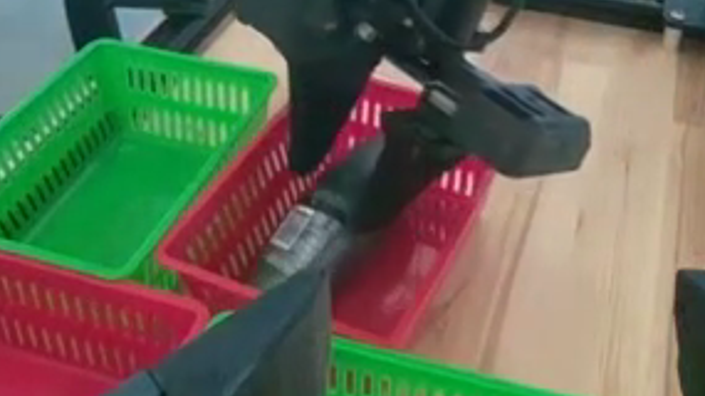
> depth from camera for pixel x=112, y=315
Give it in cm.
33.9 centimeters
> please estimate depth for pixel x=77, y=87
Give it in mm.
451 millimeters
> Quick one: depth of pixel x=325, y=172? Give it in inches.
16.6 inches
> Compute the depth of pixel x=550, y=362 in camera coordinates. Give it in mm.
361 millimeters
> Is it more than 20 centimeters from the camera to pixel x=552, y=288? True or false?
true
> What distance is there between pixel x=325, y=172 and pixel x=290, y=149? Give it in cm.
4.5 centimeters
